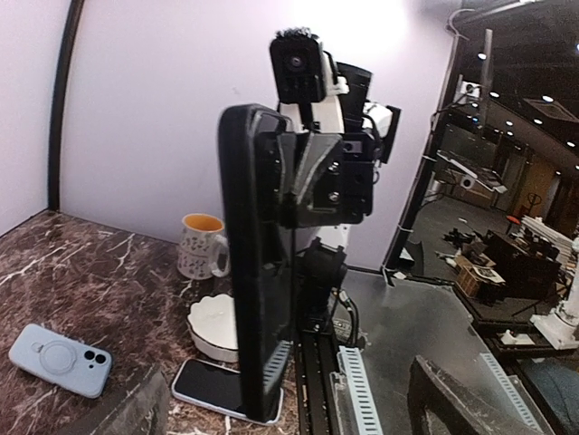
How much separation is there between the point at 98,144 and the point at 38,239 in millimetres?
306

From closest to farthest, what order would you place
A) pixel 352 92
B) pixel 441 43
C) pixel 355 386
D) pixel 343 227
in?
pixel 352 92, pixel 355 386, pixel 343 227, pixel 441 43

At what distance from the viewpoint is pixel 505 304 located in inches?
102.63

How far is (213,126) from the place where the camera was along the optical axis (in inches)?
28.42

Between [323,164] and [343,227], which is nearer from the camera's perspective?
[323,164]

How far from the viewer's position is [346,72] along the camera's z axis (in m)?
0.266

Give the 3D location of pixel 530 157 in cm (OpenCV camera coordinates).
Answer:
(412.1, -101.7, 394.0)

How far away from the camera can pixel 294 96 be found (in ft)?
0.696

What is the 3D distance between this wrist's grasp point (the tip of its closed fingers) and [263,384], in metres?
0.040

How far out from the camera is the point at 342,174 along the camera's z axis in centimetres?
22.1

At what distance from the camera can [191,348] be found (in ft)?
1.490

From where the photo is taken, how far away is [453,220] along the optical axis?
14.993 ft

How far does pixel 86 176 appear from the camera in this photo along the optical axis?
0.764m

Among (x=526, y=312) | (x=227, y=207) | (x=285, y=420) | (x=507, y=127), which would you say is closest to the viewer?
(x=227, y=207)

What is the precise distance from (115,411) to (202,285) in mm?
582

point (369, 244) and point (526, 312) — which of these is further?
point (526, 312)

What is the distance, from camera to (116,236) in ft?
2.297

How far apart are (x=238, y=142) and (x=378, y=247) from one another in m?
0.809

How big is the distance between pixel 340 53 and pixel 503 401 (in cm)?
84.6

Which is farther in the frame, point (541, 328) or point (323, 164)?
point (541, 328)

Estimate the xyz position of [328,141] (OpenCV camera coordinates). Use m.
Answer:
(0.032, -0.052, 0.205)

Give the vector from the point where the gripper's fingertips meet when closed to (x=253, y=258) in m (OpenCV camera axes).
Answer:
(-0.013, -0.040, 0.018)

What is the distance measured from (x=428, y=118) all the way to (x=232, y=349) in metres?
0.694

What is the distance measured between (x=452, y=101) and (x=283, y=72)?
0.679 meters

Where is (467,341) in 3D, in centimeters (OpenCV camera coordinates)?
(44.9, 29.7, 62.2)

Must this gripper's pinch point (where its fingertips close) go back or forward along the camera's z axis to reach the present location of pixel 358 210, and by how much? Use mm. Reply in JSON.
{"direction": "forward", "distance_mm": 135}

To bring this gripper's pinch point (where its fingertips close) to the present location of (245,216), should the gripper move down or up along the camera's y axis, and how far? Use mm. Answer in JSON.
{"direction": "up", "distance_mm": 55}
